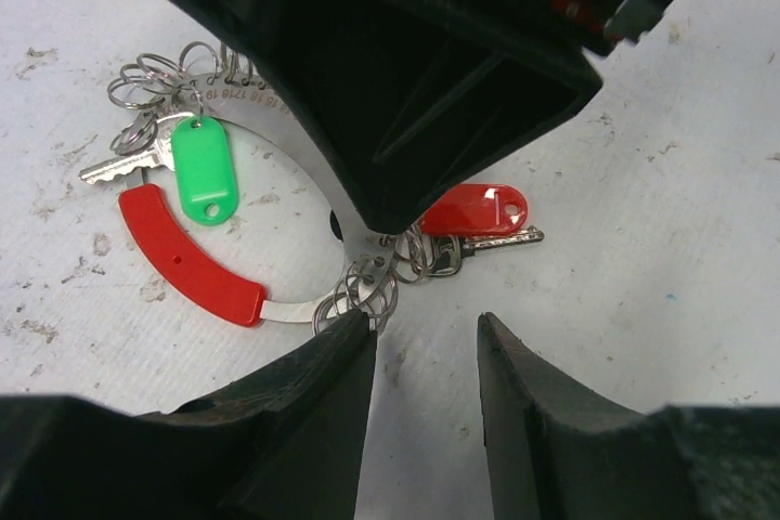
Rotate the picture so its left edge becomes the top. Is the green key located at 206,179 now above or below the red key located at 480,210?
above
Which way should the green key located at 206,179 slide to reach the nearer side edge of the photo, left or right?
left
